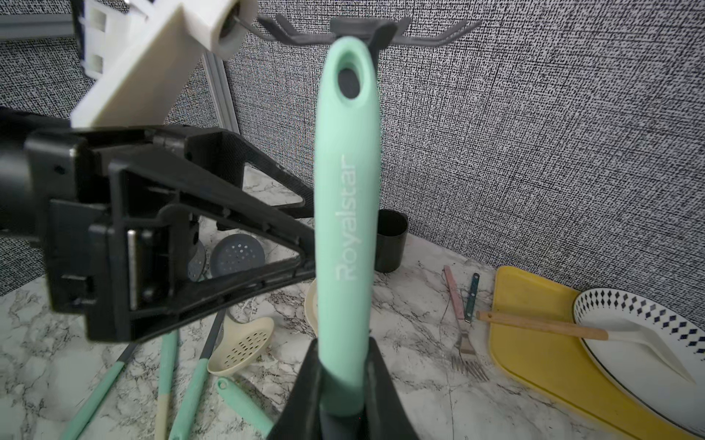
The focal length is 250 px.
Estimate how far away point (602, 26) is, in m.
0.320
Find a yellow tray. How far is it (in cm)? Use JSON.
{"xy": [547, 361], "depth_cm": 39.0}
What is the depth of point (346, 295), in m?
0.065
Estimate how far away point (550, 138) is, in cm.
40.5
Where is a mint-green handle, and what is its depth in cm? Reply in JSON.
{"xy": [346, 153], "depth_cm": 5.8}
